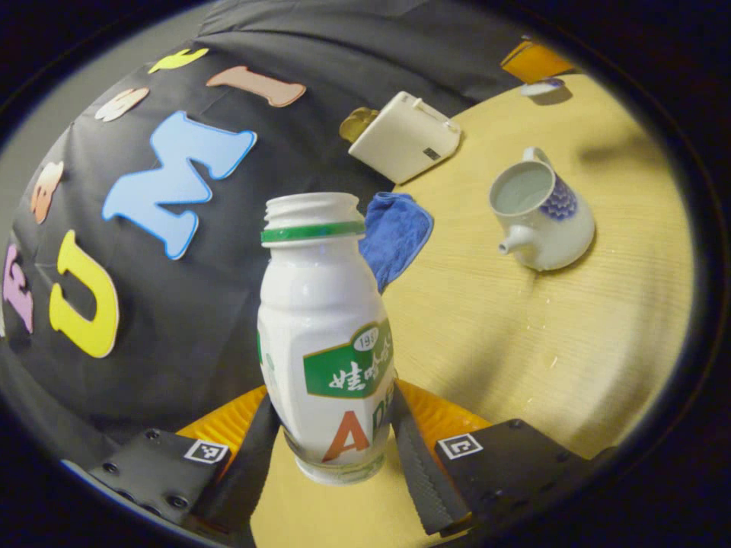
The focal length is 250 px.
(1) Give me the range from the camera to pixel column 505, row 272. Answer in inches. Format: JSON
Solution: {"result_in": 7.0}
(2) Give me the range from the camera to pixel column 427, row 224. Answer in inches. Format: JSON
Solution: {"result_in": 12.4}
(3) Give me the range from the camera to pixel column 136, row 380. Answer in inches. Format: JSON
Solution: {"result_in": 14.2}
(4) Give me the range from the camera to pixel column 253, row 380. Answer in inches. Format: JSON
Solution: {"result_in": 18.8}
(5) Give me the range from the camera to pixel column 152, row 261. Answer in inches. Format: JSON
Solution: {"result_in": 15.0}
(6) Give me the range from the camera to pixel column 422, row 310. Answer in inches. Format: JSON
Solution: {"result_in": 9.6}
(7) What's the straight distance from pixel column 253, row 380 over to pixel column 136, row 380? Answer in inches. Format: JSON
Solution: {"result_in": 13.9}
